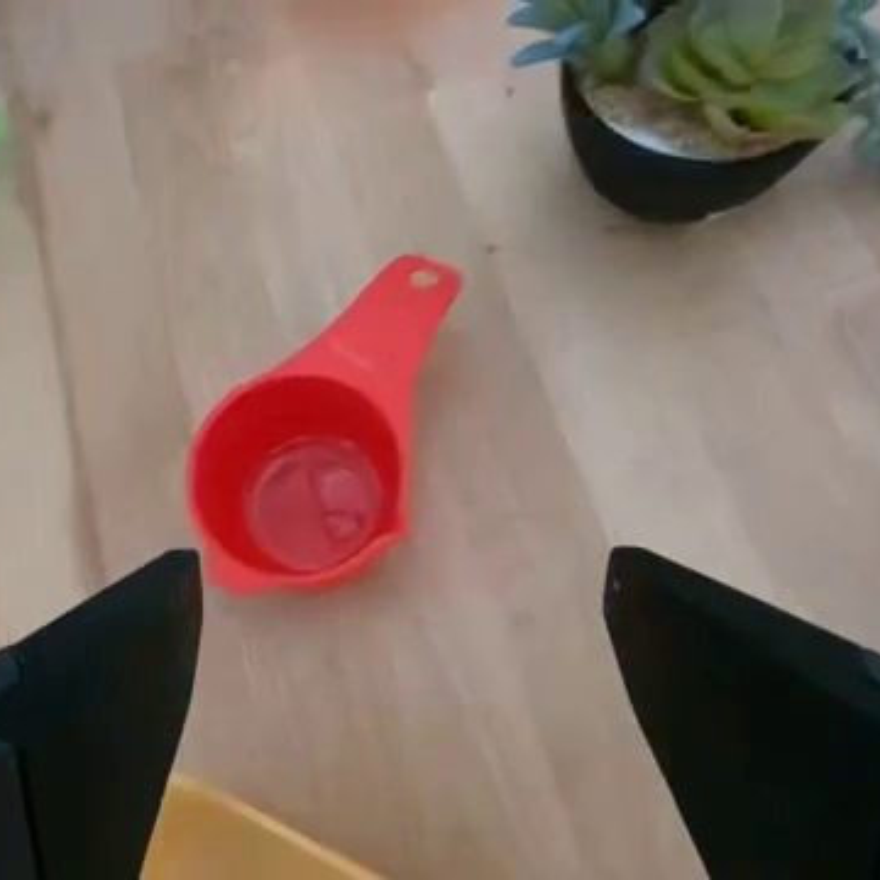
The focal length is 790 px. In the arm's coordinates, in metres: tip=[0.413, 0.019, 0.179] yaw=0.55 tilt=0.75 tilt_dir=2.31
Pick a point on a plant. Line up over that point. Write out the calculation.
Plant: pixel (778, 64)
Spot straight below the gripper: (449, 686)
Gap right in the image ≈ 0.120 m
Gap up in the image ≈ 0.186 m
Image right, in the arm's axes = (cos(yaw), sin(yaw)) = (cos(0.55), sin(0.55)) = (0.853, 0.523)
Image up, in the arm's axes = (-sin(yaw), cos(yaw)) = (-0.523, 0.853)
Move = gap right * image right + gap up * image up = 0.120 * (0.853, 0.523) + 0.186 * (-0.523, 0.853) = (0.005, 0.221) m
Goal = tip + move = (0.413, 0.019) + (0.005, 0.221) = (0.418, 0.240) m
Distance to move = sqrt(0.005^2 + 0.221^2) = 0.221 m
Lined up before moving (within 0.02 m)? 0.221 >= 0.02, so no
